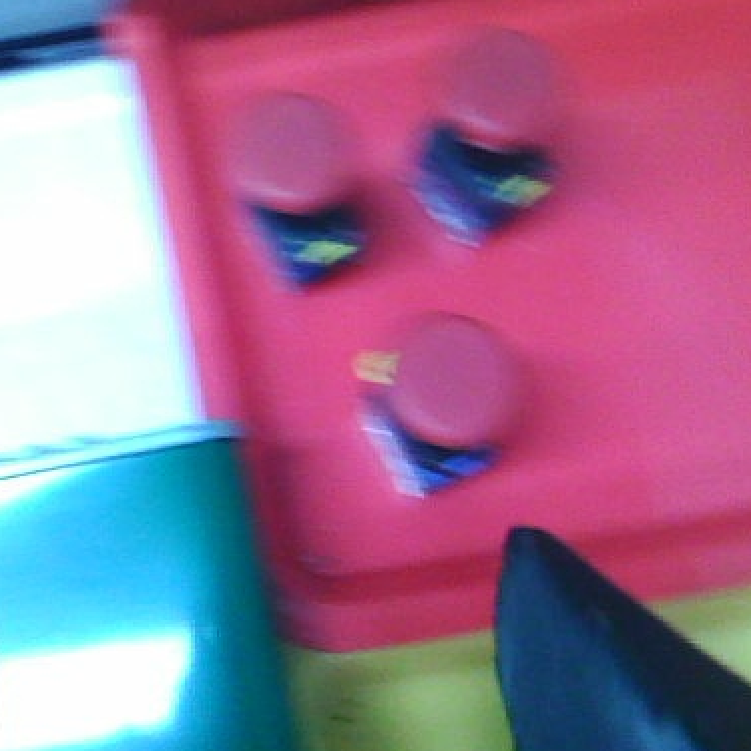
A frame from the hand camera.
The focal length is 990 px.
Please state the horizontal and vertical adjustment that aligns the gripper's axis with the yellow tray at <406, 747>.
It's 4.9 cm to the right and 16.0 cm down.
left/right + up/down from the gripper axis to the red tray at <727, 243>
To line the gripper up with the red tray at <727, 243> in its own frame, it should move 17.2 cm to the right and 2.3 cm down.
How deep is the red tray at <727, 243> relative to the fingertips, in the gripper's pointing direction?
That'd be 25.4 cm.
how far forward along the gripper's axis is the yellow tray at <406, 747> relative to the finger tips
Around 15.2 cm to go.
